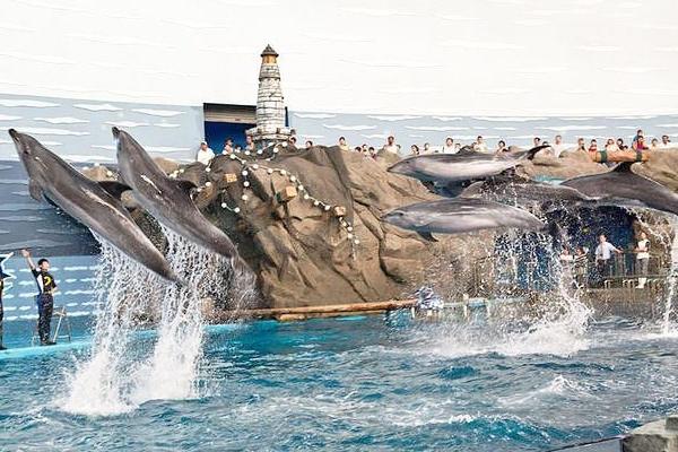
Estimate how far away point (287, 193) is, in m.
15.68
